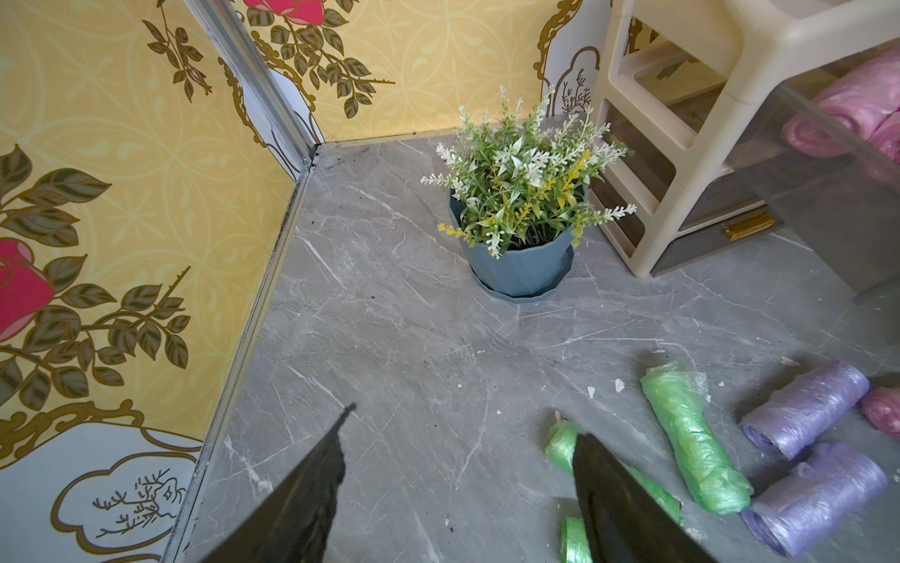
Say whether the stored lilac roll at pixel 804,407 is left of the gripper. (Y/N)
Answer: N
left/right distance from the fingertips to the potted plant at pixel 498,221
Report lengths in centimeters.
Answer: Something like 3.6 centimeters to the right.
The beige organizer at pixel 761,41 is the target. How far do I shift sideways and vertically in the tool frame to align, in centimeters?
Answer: Aligning the claw with the beige organizer at pixel 761,41 in the gripper's frame takes 17.4 centimeters to the right and 11.7 centimeters up.
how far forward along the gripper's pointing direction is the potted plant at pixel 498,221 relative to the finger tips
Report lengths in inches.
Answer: About 7.0 inches.
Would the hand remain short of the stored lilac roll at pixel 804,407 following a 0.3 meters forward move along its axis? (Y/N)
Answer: N
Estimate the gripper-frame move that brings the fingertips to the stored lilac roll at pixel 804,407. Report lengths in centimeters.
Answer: Move the gripper 29.9 centimeters to the right, 12.8 centimeters down and 12.7 centimeters forward.
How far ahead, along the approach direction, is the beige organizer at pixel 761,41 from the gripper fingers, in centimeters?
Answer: Approximately 15.1 centimeters.
